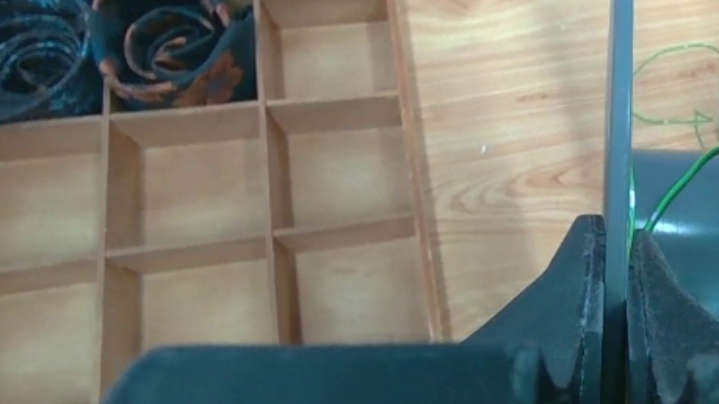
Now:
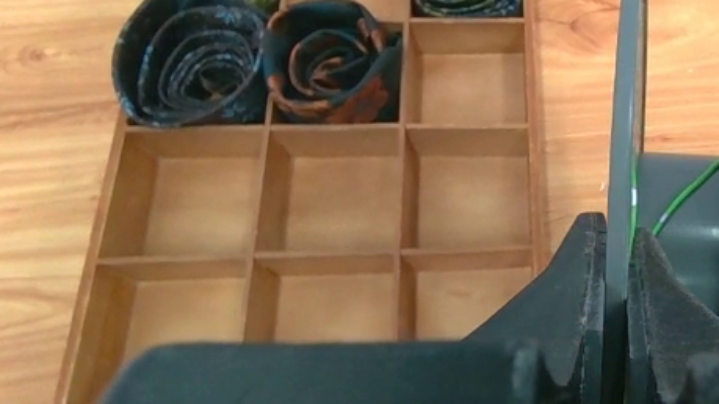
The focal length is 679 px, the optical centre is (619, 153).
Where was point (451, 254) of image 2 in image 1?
[330, 230]
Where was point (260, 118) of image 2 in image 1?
[97, 107]
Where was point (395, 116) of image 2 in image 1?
[253, 94]
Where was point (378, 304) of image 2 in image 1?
[255, 292]
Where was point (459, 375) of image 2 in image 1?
on the gripper
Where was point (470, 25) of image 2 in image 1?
out of view
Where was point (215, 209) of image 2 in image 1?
[54, 210]
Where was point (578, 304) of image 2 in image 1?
on the gripper
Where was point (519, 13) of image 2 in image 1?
out of view
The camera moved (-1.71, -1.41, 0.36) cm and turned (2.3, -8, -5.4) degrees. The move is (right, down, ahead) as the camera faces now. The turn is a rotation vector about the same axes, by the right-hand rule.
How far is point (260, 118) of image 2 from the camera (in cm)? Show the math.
Same point in image 1: (97, 107)
Lens distortion: too large to triangulate
Depth ≈ 43.6 cm
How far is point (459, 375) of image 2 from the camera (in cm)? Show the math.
Same point in image 1: it moves with the camera, so can't triangulate
Depth ≈ 3.3 cm
